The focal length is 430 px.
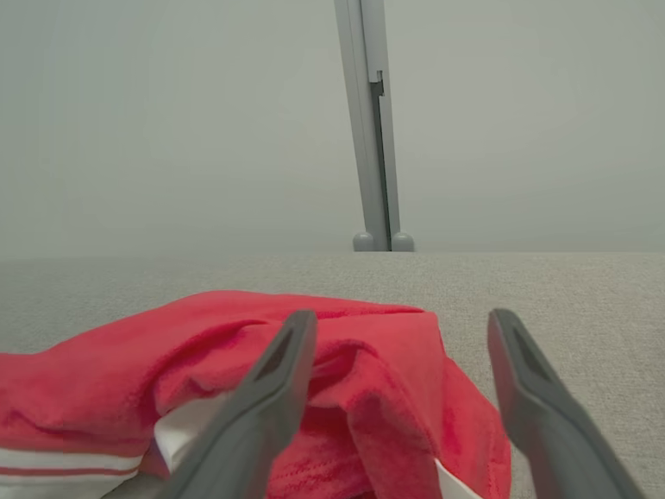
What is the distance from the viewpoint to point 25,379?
206 millimetres

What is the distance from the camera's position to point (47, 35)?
0.771 m

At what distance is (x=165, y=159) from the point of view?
2.709 ft

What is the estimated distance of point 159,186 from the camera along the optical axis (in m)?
0.855

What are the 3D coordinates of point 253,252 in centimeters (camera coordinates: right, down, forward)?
(-15.5, 0.8, 87.3)

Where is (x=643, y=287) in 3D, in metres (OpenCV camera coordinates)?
(0.252, 0.030, 0.313)

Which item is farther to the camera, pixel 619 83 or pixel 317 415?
pixel 619 83

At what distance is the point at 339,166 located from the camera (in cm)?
74.1

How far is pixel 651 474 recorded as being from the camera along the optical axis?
0.576ft

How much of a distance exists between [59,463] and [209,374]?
87 mm

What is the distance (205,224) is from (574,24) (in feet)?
2.294

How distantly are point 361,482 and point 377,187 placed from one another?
622 millimetres

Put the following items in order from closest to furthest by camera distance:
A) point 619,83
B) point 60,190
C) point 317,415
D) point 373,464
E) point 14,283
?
point 373,464, point 317,415, point 14,283, point 619,83, point 60,190

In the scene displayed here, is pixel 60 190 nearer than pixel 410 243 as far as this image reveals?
No

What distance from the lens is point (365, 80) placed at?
667 mm

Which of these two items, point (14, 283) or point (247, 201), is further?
point (247, 201)

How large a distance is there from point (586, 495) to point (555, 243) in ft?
2.375

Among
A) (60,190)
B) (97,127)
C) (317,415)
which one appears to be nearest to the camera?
(317,415)

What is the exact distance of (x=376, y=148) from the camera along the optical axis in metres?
0.719

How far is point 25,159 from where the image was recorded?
35.76 inches

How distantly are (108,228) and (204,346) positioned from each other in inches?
33.70

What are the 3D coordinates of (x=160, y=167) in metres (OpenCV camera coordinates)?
(-0.308, -0.147, 0.835)

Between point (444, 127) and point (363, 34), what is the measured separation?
0.176m
